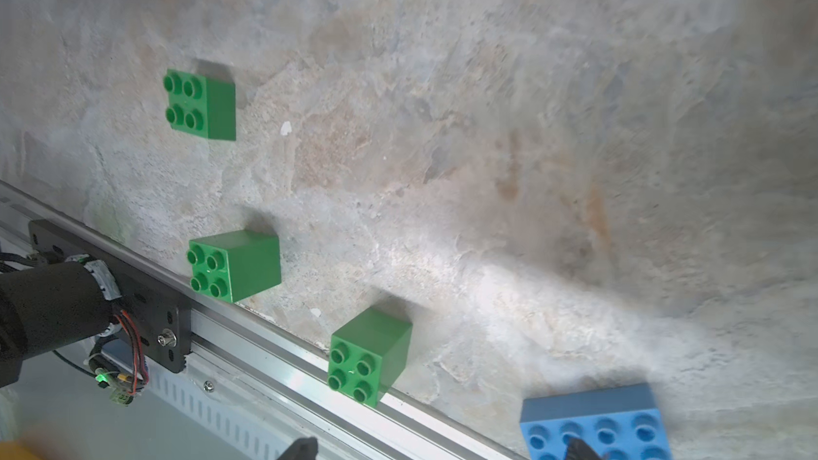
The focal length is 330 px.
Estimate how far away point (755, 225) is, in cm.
13.3
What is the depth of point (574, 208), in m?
0.155
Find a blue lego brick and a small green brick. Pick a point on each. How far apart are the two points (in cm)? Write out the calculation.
Blue lego brick: at (614, 417), depth: about 15.5 cm
Small green brick: at (368, 354), depth: about 17.2 cm
Offset in the image plane: about 12.2 cm
Depth offset = 17.2 - 15.5 = 1.7 cm
Total distance = sqrt(offset in the image plane^2 + depth offset^2) = sqrt(12.2^2 + 1.7^2) = 12.3 cm
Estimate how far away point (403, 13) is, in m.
0.159
